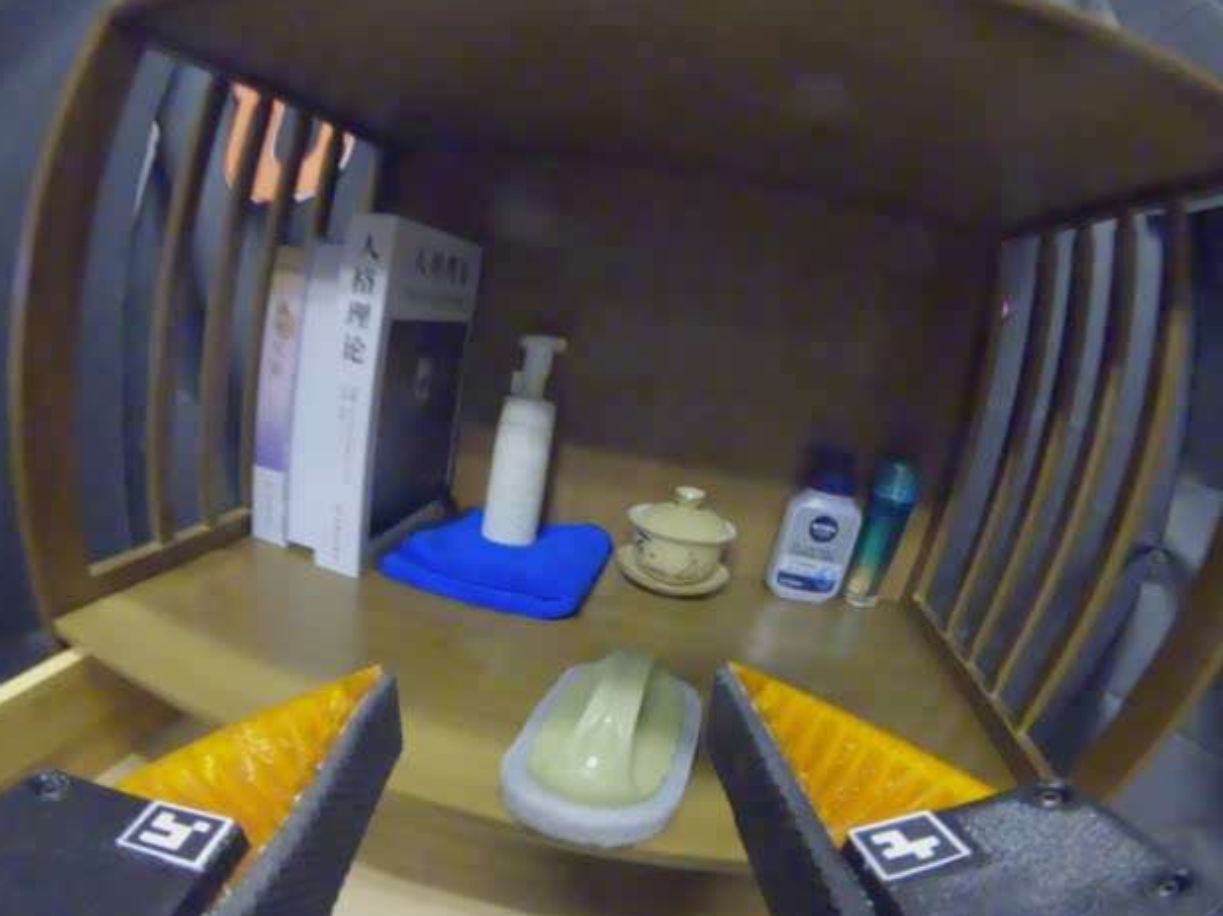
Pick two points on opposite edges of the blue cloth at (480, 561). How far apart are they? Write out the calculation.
Physical span ≈ 14.6 cm
Opposite edges: (392, 550), (598, 576)
Span in the image = √((598 − 392)² + (576 − 550)²) = 208 px
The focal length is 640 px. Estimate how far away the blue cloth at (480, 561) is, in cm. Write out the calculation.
Distance from the camera = focal length × physical span ÷ span in the image = 640 × 14.6 ÷ 208 = 44.9 cm
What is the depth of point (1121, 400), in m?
0.245
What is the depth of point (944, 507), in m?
0.457
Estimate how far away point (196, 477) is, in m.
0.388
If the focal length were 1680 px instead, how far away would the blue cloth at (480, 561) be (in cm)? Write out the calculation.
Distance from the camera = focal length × physical span ÷ span in the image = 1680 × 14.6 ÷ 208 = 117.9 cm
